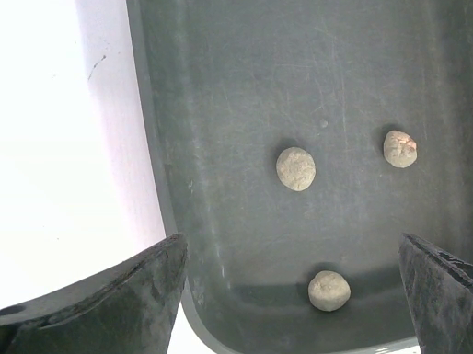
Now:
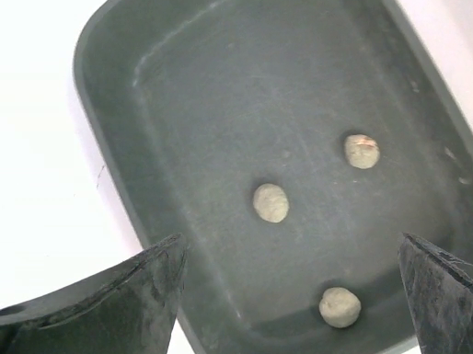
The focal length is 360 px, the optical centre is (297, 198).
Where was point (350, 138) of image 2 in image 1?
[394, 133]
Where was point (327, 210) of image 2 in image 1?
[345, 193]
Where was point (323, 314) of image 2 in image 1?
[311, 293]
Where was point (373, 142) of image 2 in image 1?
[414, 145]
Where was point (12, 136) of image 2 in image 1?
out of view
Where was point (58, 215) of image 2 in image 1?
[23, 93]
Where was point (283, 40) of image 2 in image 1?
[360, 5]
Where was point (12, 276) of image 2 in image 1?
out of view
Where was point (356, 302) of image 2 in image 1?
[348, 291]
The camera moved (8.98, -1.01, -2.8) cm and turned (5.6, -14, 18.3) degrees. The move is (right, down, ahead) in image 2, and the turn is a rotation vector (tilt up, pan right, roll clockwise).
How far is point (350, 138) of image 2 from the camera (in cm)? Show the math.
In image 1: (394, 133)
Lens distortion: small
With the camera's turn undone = (394, 133) rotated by (-5.6, 14, -18.3) degrees = (470, 120)
Parallax in x = 470 - 350 = 120 px
Pixels from centre = 470 - 297 = 173 px
Depth = (focal length * move right - pixels from centre * move ahead) / parallax = (360 * 8.98 - 173 * (-2.8)) / 120 = (3232.8 - (-484.4)) / 120 = 3717.2 / 120 = 31.0 cm
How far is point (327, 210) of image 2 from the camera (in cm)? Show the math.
In image 1: (345, 193)
Lens distortion: small
With the camera's turn undone = (345, 193) rotated by (-5.6, 14, -18.3) degrees = (440, 198)
Parallax in x = 440 - 327 = 113 px
Pixels from centre = 440 - 297 = 143 px
Depth = (focal length * move right - pixels from centre * move ahead) / parallax = (360 * 8.98 - 143 * (-2.8)) / 113 = (3232.8 - (-400.4)) / 113 = 3633.2 / 113 = 32.2 cm
